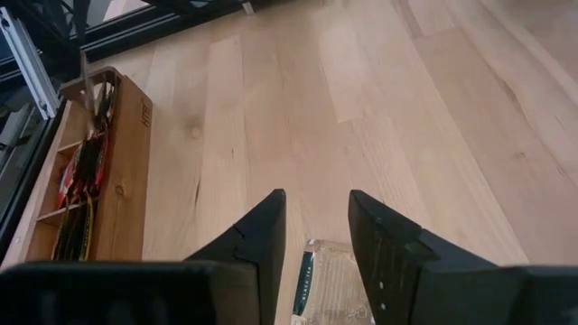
I need to know if point (318, 147) is closer than 100 mm to the camera.
Answer:
no
I need to know if point (265, 246) is closer than 30 mm to the camera.
Answer:
no
I need to know if point (84, 148) is closer than 500 mm to the camera.
Answer:
yes
